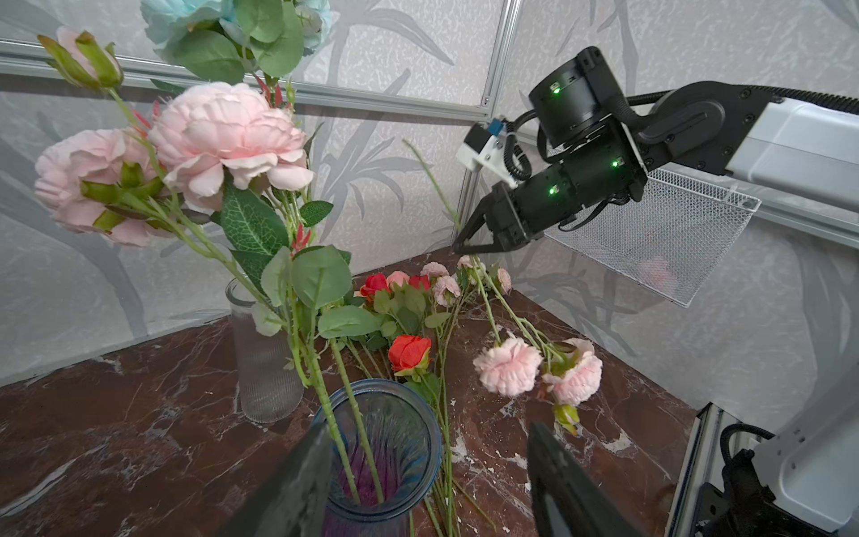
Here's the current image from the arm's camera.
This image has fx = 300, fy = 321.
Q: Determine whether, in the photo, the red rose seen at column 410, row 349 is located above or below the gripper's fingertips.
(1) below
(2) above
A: 2
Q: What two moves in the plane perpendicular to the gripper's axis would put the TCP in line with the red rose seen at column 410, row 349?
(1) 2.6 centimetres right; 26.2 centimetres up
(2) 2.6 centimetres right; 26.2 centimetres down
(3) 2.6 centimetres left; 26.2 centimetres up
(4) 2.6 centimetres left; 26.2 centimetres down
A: 4
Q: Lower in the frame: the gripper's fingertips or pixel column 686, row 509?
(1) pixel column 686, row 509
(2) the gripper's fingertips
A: 1
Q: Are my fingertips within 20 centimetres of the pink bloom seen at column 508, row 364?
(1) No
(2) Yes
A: 1
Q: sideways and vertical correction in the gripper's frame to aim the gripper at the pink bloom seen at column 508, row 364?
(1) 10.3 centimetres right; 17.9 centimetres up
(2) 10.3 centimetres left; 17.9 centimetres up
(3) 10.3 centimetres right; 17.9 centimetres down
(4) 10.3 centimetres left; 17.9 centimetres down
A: 3
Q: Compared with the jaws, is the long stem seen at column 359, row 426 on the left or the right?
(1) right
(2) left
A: 2
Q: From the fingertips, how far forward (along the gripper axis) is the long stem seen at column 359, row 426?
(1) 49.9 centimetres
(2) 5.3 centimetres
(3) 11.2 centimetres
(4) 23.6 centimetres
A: 3
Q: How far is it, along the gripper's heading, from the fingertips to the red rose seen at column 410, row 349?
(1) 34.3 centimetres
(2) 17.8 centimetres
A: 1
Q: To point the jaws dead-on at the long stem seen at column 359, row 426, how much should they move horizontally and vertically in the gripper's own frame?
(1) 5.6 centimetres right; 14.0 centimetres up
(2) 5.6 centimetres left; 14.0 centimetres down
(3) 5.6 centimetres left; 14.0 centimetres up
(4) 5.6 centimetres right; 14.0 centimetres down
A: 2
